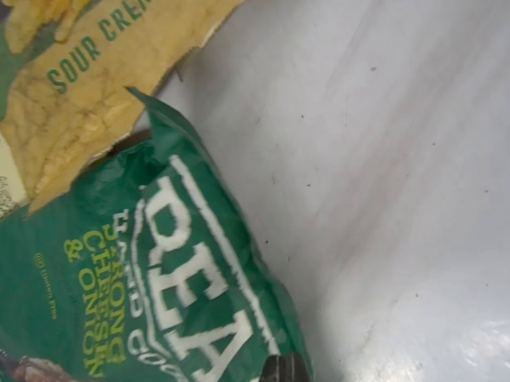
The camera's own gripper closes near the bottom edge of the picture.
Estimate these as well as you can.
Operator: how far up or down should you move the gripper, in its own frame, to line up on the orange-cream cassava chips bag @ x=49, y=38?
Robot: Shift 10.0 centimeters up.
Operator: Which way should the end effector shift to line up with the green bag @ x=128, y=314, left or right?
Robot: Left, no doubt.
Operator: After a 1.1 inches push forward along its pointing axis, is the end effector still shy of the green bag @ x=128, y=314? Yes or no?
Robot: Yes
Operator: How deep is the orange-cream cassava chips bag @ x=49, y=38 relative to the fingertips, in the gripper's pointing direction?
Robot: Still 9.6 centimeters.
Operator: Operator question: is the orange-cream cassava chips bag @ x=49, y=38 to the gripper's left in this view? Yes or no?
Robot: Yes
